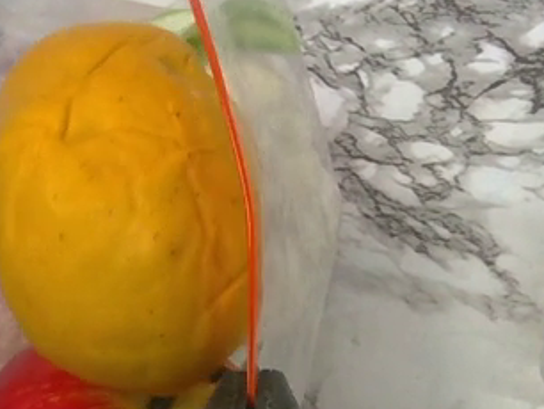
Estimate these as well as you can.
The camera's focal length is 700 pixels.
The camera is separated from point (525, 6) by 33.4 cm.
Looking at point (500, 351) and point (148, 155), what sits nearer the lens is point (148, 155).
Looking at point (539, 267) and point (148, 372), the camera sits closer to point (148, 372).
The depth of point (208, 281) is 12.9 cm.
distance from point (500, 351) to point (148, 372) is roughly 19.5 cm
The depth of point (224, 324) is 13.4 cm.
